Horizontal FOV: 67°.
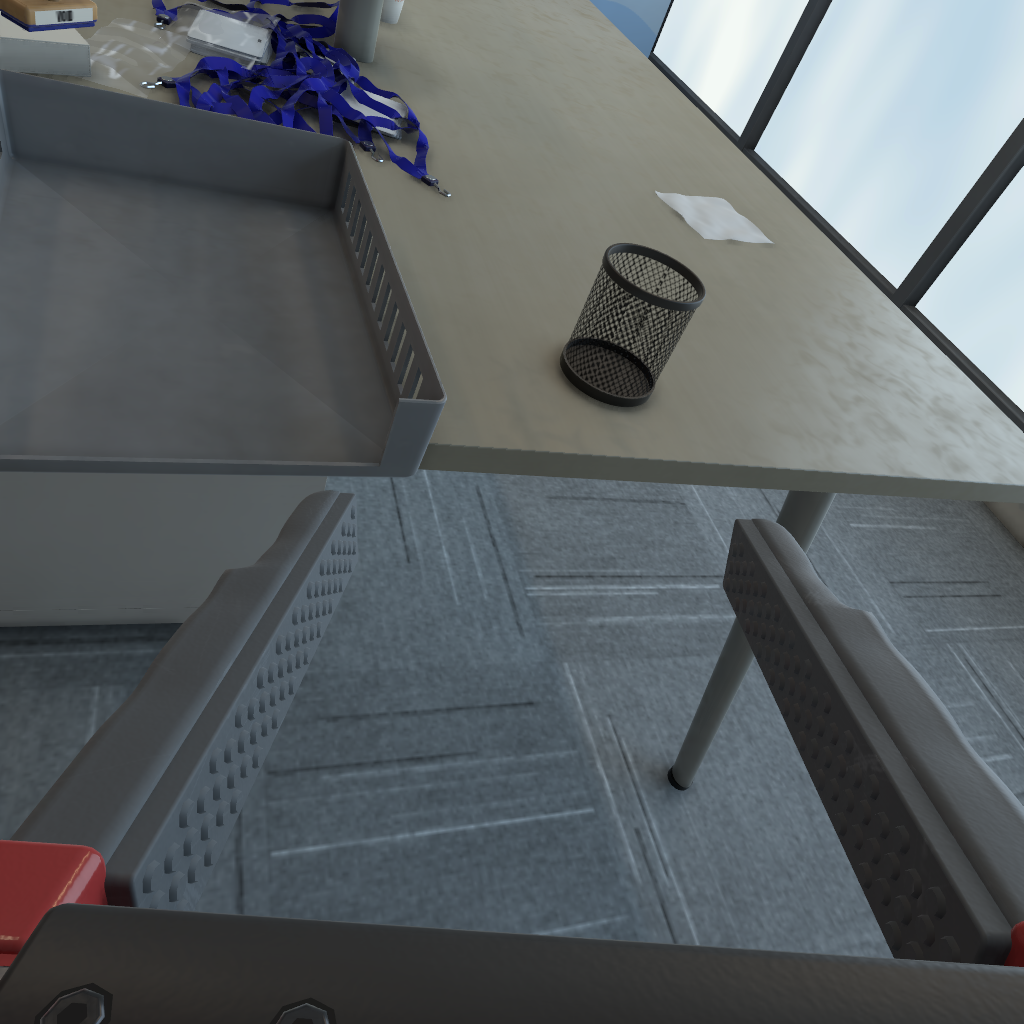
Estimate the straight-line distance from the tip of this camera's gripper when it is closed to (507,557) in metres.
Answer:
1.352

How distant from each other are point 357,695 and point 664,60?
408.4 centimetres

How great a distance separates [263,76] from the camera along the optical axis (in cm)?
84.9

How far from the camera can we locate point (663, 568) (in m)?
1.641

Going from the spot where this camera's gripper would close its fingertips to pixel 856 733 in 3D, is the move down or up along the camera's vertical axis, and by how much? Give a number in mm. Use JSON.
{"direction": "down", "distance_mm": 23}

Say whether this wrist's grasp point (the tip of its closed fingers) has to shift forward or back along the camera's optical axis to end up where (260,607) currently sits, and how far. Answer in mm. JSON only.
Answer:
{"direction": "back", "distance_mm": 50}

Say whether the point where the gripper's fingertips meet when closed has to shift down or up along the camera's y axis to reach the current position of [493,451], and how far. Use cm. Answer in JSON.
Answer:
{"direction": "up", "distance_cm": 4.8}

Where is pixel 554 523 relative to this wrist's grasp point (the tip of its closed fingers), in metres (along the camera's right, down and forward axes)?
(0.084, 0.018, 1.463)

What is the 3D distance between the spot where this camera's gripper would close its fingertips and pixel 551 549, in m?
1.408

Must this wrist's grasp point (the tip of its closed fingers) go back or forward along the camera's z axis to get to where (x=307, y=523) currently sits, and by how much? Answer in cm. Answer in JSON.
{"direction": "back", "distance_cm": 2.1}

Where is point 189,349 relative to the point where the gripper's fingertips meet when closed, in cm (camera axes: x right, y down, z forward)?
(-21.3, -11.0, 32.3)

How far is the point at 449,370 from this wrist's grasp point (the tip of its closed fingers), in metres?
0.423

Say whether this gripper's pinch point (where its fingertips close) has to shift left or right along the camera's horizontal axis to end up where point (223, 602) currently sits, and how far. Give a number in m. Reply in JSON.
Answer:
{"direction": "left", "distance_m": 0.052}

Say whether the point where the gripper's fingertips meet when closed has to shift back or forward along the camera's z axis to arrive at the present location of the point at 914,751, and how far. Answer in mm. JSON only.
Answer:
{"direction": "back", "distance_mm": 72}

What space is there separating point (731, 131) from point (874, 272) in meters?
1.213

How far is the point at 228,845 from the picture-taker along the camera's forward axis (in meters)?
0.998

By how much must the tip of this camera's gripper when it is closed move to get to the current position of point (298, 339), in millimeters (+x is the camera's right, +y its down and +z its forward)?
(-156, -126, 366)

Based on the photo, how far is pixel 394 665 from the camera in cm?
126.4

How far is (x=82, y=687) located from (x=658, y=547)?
112.0cm

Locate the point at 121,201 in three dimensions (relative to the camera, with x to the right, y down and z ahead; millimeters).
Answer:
(-298, -237, 584)
